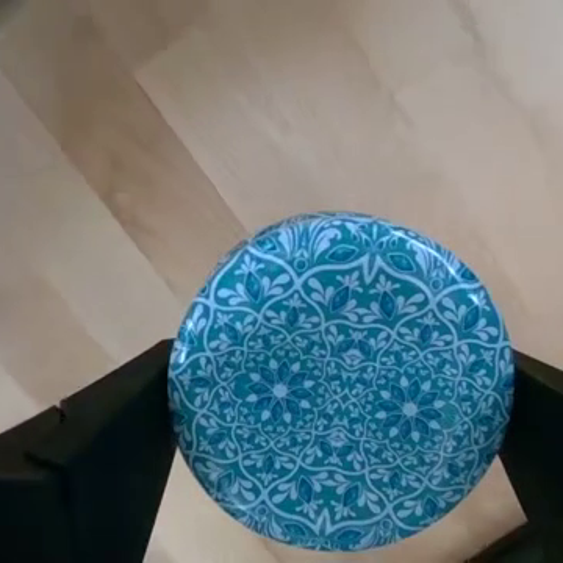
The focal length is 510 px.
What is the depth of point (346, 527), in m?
0.09
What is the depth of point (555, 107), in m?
0.24
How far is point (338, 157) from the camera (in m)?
0.24
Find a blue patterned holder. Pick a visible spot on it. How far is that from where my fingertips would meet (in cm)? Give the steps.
Where the fingertips would meet: at (340, 368), depth ≈ 10.9 cm
Blue patterned holder: at (343, 369), depth ≈ 8.6 cm
Forward = object depth - fingertip depth = 8.6 - 10.9 = -2.3 cm
Right of the fingertips ≈ -0.2 cm
Down from the fingertips ≈ -0.4 cm
Distance = √(forward² + right² + down²) = √((-2.3)² + (-0.2)² + (-0.4)²) = 2.3 cm
